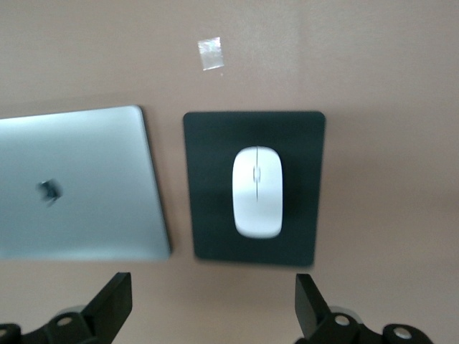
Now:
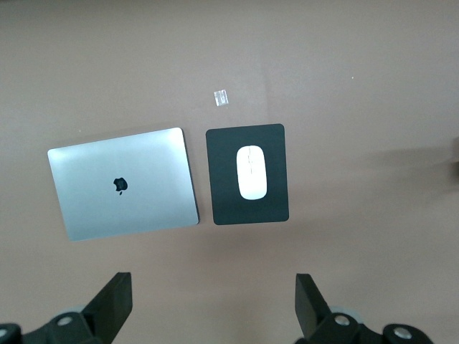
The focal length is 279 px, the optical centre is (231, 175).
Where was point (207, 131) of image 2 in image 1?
[186, 115]
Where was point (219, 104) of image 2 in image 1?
[207, 67]
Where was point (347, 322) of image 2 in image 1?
on the gripper
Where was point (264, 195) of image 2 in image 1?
[275, 228]
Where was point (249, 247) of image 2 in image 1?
[246, 296]
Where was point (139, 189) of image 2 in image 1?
[79, 199]
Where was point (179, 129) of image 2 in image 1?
[137, 108]
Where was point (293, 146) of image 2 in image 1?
[337, 154]
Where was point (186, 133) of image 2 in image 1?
[151, 116]
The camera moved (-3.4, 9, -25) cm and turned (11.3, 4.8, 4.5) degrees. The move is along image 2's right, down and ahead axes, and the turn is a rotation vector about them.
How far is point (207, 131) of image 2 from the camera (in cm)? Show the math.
Same point in image 1: (186, 115)
Lens distortion: small
With the camera's turn undone = (186, 115) rotated by (-11.3, -4.8, -4.5) degrees = (160, 175)
Disparity in x = 160 − 207 = -47 px
Pixels from centre = 160 − 231 = -71 px
Depth = (focal length × move right − pixels from centre × move ahead) ÷ disparity = (279 × (-3.4) − (-71) × (-25)) ÷ (-47) = (-948.6 − 1775) ÷ (-47) = -2723.6 ÷ (-47) = 57.9 cm
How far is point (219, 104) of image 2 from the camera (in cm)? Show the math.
Same point in image 1: (207, 67)
Lens distortion: small
With the camera's turn undone = (207, 67) rotated by (-11.3, -4.8, -4.5) degrees = (179, 129)
Disparity in x = 179 − 219 = -40 px
Pixels from centre = 179 − 231 = -52 px
Depth = (focal length × move right − pixels from centre × move ahead) ÷ disparity = (279 × (-3.4) − (-52) × (-25)) ÷ (-40) = (-948.6 − 1300) ÷ (-40) = -2248.6 ÷ (-40) = 56.2 cm
